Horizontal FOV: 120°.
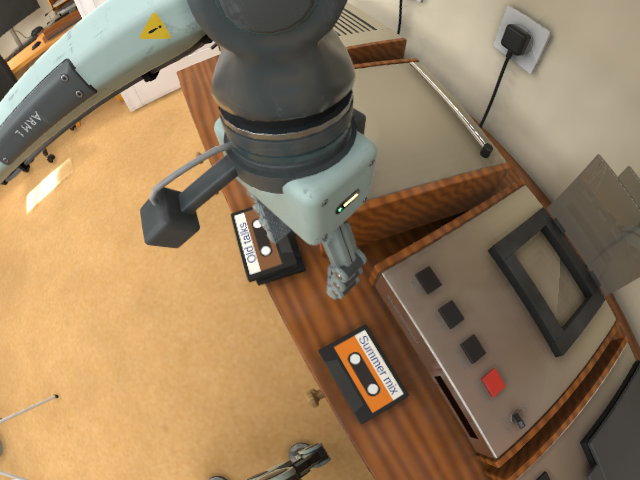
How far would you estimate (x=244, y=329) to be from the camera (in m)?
1.092

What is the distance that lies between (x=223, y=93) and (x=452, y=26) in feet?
1.828

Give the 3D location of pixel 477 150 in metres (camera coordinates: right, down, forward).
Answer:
(0.204, -0.116, 0.349)

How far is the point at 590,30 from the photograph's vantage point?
0.721ft

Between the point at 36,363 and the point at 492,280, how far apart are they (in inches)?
72.39

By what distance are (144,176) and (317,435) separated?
1479mm

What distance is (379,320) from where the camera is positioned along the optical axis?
1.168ft

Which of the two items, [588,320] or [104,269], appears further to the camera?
[104,269]

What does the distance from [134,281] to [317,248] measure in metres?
1.141

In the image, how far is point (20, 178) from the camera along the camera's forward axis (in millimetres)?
1529

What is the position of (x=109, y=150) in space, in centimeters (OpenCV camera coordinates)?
(-132.3, -56.2, 155.3)

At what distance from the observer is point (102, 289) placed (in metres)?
1.158

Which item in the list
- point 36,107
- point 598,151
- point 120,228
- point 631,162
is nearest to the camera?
point 36,107

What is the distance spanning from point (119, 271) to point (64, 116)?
1384mm

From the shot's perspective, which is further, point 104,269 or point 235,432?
point 104,269

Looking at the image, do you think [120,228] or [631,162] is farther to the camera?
[120,228]

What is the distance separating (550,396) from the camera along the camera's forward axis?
0.248 meters

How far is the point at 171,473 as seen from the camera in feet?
2.712

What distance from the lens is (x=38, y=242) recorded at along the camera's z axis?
4.183 feet

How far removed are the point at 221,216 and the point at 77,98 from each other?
127.1 cm

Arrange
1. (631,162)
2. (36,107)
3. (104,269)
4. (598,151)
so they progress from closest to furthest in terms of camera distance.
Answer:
(36,107) → (631,162) → (598,151) → (104,269)

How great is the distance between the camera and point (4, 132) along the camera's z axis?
8.5cm

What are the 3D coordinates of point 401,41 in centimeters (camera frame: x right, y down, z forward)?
(14.1, -34.4, 44.1)
